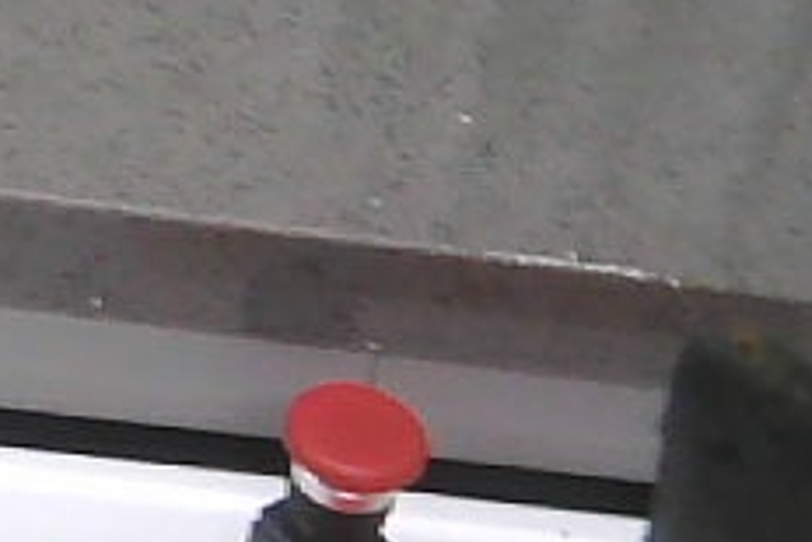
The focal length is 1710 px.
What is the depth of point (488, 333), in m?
0.514
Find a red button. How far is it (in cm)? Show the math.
Position in the image: (348, 435)
Edges: (289, 416), (425, 461)
Size in pixels = √((425 - 289)² + (461 - 416)²) = 143 px
Physical size ≈ 3.7 cm
Depth = focal length × physical size / size in pixels = 1710 × 3.7 / 143 = 44.2 cm
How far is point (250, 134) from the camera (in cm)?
54.4
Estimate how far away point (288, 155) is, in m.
0.534
